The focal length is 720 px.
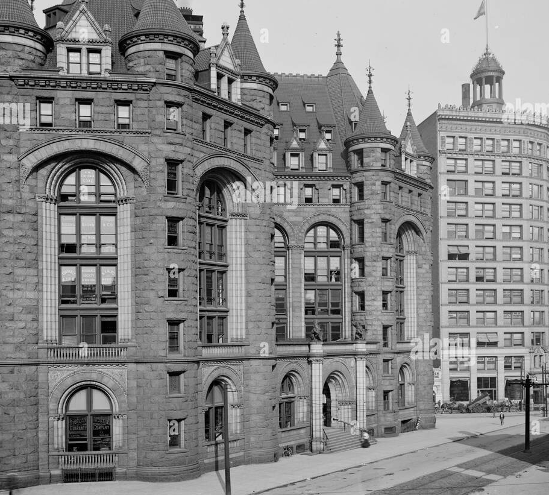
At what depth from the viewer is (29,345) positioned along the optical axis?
38.5 meters

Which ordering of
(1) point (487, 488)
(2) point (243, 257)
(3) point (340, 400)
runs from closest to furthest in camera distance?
(1) point (487, 488)
(2) point (243, 257)
(3) point (340, 400)

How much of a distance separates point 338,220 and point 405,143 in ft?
38.5

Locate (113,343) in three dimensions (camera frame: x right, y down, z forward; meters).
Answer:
(-8.92, 5.33, 39.79)

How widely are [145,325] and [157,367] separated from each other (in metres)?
2.37

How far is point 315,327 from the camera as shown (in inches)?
2294

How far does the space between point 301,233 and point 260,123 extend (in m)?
12.5

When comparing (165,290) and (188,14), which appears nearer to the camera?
(165,290)

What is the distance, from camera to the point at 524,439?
58.1 m

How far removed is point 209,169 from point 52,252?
1060cm

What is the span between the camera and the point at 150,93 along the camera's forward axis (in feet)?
132

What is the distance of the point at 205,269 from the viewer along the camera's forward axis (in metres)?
44.5

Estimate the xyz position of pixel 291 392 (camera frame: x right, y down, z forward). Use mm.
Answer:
(1261, 10496, 52280)

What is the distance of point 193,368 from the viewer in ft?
135

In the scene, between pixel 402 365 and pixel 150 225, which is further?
pixel 402 365

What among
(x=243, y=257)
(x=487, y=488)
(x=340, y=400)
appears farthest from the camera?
(x=340, y=400)

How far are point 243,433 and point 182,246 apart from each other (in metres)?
13.0

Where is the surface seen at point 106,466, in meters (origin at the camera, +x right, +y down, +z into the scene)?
(-9.11, 11.86, 39.12)

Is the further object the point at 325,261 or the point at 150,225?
the point at 325,261

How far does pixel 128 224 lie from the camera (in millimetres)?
40406

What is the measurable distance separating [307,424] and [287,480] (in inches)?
467

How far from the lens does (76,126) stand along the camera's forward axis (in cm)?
3958

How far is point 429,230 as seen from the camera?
223 feet
